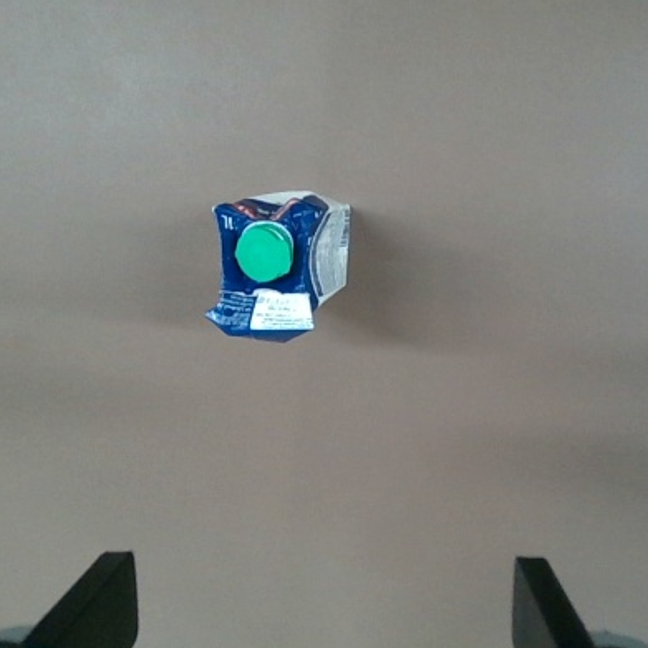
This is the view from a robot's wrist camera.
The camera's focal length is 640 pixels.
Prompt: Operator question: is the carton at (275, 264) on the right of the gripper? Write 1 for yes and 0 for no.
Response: 0

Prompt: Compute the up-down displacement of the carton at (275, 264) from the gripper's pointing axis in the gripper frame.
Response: 0.078 meters up

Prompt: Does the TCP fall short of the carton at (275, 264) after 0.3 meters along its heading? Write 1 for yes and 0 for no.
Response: 0

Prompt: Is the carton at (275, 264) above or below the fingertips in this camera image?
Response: above

